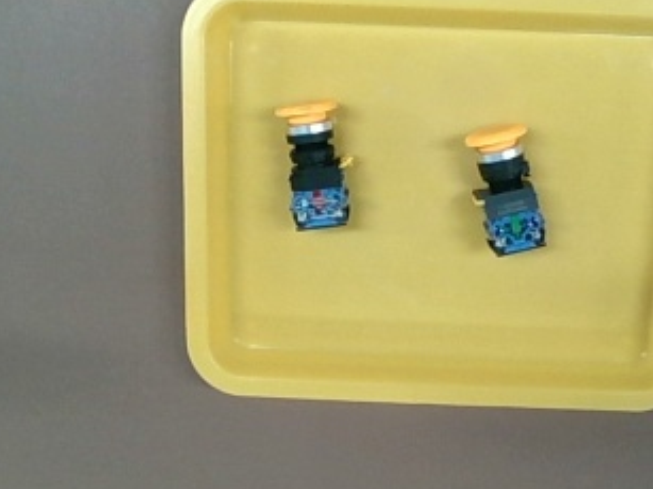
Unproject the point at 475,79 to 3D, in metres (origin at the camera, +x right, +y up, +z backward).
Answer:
(0.095, 0.105, -0.521)

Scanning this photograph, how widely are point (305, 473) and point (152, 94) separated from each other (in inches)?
11.01

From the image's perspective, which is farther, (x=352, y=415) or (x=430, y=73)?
(x=352, y=415)

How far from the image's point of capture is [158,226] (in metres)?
0.559

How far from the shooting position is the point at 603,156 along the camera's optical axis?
522mm

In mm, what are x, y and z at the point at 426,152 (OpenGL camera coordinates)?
(66, 60, -533)

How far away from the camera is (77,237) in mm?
566

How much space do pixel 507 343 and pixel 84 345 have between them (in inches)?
11.47

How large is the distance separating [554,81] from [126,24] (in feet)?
0.899

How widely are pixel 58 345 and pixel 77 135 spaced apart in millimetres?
146

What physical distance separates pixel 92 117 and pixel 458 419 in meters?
0.318

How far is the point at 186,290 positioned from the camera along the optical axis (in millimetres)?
544

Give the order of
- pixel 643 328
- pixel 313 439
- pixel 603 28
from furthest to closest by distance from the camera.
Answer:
pixel 313 439, pixel 643 328, pixel 603 28

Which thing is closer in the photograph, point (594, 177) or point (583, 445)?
point (594, 177)

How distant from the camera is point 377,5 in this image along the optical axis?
1.620 feet

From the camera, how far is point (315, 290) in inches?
21.99

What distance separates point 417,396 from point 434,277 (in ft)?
0.262

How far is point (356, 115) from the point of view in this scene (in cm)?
53.3

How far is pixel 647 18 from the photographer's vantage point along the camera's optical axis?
484mm

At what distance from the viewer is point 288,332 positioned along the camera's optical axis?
1.857 ft

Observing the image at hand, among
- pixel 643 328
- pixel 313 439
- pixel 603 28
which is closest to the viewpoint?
pixel 603 28

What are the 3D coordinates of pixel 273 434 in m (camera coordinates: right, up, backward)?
(-0.036, -0.134, -0.580)

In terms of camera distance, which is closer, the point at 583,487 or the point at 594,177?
the point at 594,177
